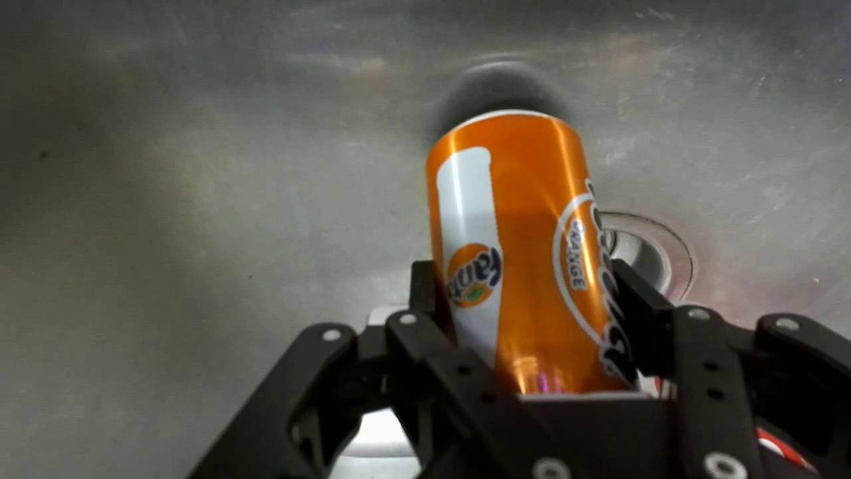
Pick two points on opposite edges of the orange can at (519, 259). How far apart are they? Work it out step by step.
True span ≈ 5.0 cm
Endpoints: (438, 276), (601, 242)
Apparent span = sqrt((601 - 438)^2 + (276 - 242)^2) = 167 px
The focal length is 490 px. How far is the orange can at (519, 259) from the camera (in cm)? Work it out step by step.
Depth = focal length * true span / apparent span = 490 * 5.0 / 167 = 14.7 cm
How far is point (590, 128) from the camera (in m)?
0.180
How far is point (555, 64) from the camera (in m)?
0.161
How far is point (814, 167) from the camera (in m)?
0.192
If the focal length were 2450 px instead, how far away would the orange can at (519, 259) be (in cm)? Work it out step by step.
Depth = focal length * true span / apparent span = 2450 * 5.0 / 167 = 73.4 cm
